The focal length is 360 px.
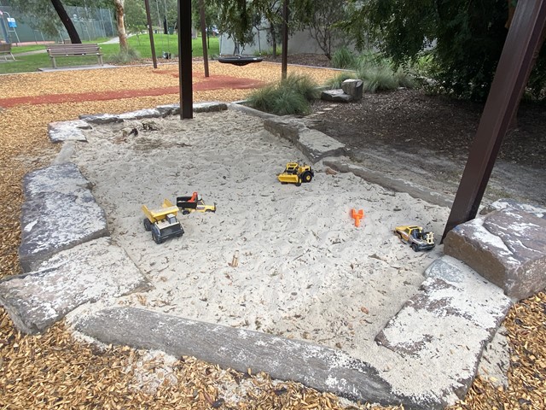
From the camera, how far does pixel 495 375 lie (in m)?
1.75

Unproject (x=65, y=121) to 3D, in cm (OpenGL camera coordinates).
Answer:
(-345, 138, -596)

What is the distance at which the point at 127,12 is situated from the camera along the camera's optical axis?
115ft

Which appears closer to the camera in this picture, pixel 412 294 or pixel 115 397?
pixel 115 397

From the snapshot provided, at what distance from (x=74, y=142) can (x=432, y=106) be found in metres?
6.30

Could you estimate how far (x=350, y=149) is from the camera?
467 centimetres

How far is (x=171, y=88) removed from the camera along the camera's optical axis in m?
9.52

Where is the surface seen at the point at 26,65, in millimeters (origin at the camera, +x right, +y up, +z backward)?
(-9169, 5178, -13336)

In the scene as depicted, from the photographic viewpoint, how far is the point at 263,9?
18.5 feet

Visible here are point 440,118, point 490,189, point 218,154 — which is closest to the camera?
point 490,189

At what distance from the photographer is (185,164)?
4.36 m

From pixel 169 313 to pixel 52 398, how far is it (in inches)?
26.8

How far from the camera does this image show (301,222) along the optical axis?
3.08 meters

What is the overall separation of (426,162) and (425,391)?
11.2 ft

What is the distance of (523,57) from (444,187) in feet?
6.12

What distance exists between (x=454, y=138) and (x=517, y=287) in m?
3.66

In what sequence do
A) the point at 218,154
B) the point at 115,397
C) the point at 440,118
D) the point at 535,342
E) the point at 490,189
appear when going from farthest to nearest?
the point at 440,118 → the point at 218,154 → the point at 490,189 → the point at 535,342 → the point at 115,397

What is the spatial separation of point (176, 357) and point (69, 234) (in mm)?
1415

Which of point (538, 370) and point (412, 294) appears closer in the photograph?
point (538, 370)

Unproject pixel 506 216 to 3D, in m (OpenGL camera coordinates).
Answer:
(1.65, -0.08, -2.54)

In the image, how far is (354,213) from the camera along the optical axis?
3.07 meters

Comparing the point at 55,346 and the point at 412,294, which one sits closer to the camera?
the point at 55,346

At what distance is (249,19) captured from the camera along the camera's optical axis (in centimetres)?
593
